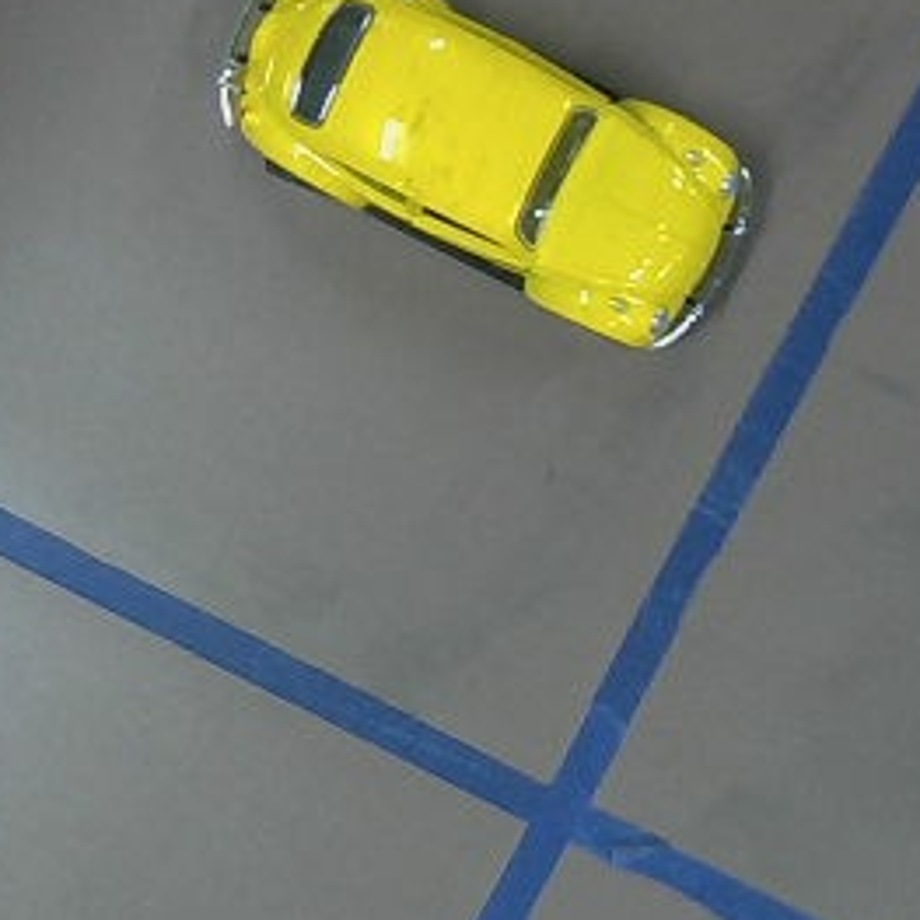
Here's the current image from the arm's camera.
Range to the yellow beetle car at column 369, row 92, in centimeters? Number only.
32.2
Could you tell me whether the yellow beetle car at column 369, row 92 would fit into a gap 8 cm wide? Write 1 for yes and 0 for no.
1
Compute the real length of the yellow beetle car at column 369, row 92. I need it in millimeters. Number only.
116
